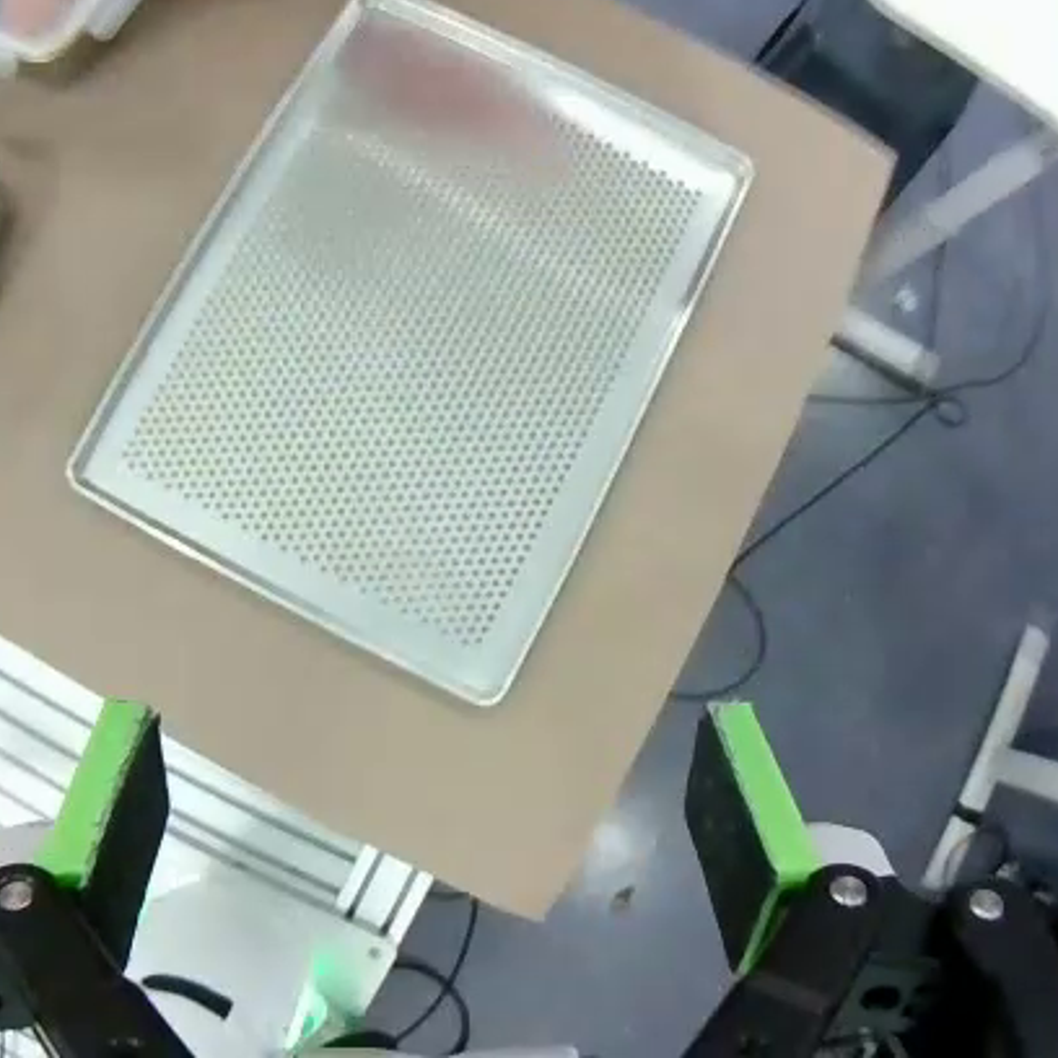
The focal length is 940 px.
how wide would u say the tray seen at <416, 322> is
A: 31.0 cm
B: 18.1 cm
A
